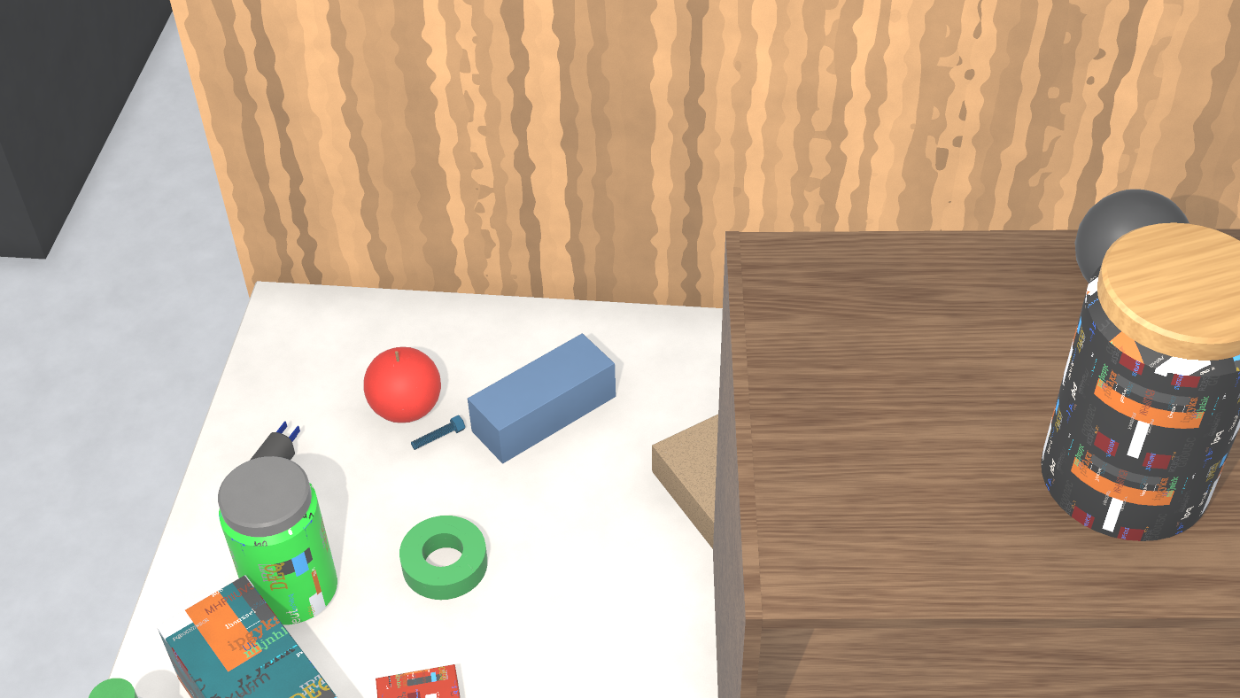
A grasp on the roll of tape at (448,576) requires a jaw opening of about 0.07 m.
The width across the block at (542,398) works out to 0.06 m.
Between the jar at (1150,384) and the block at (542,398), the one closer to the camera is the jar.
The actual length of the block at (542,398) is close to 0.13 m.
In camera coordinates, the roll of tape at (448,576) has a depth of 1.21 m.
